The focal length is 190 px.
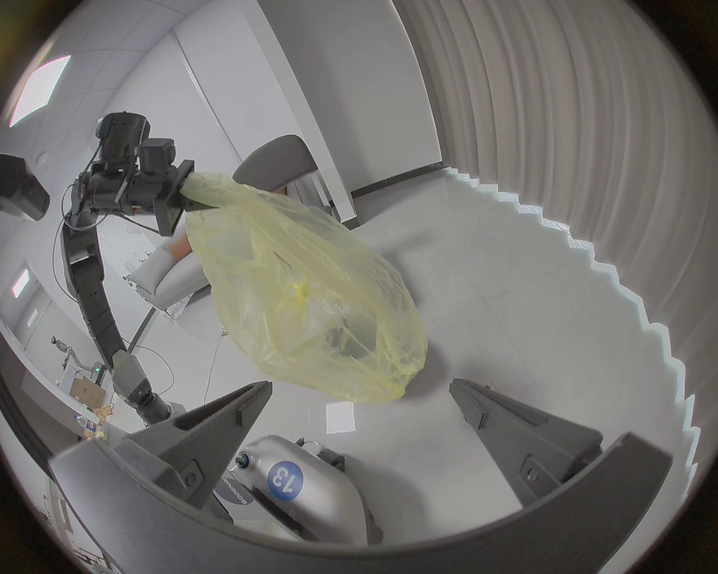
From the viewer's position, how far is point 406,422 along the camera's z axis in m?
0.536

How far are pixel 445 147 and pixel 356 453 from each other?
248.8 cm

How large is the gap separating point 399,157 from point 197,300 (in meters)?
2.765

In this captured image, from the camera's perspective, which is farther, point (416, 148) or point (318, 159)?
point (416, 148)

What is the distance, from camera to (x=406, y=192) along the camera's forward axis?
68.54 inches

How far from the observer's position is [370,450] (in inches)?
20.02

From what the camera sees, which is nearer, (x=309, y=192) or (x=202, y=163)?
(x=309, y=192)

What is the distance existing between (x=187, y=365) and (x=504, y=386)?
6.303 ft

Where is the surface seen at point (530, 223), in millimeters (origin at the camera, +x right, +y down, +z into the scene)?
(1042, -394, 910)

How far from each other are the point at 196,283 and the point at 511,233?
8.962ft

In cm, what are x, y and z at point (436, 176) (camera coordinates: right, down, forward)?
(81.5, -118.6, 181.7)

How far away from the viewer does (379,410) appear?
1.948 ft

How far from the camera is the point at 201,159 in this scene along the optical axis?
1.515m

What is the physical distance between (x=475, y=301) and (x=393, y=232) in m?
0.764

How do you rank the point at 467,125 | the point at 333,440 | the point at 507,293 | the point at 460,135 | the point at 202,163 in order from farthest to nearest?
1. the point at 202,163
2. the point at 460,135
3. the point at 467,125
4. the point at 507,293
5. the point at 333,440

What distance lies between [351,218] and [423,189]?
0.790m

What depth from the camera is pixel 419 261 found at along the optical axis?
1.029m

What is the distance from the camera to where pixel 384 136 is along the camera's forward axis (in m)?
1.657

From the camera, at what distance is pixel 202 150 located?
4.772ft

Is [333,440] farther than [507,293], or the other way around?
[507,293]

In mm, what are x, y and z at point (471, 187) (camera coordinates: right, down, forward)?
(963, -866, 1425)

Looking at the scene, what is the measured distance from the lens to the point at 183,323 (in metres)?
1.610

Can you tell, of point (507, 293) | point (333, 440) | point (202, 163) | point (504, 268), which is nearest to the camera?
point (333, 440)
